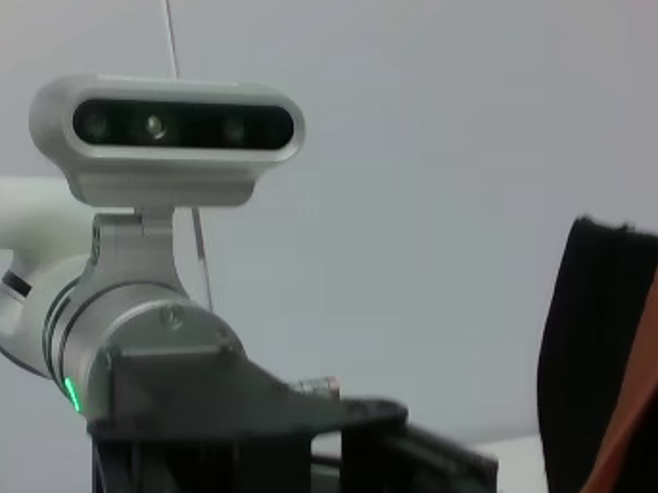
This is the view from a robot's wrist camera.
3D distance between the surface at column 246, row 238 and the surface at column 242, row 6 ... 16 cm
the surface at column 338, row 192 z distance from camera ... 84 cm
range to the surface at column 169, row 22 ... 81 cm
